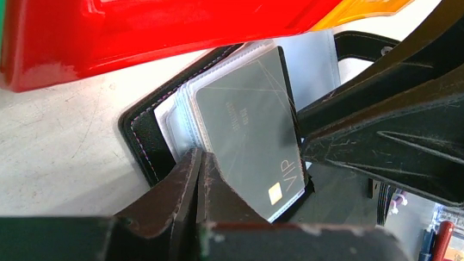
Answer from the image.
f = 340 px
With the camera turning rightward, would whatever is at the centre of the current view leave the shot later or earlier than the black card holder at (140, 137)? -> later
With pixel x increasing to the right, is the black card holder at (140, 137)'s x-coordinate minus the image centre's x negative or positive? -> negative
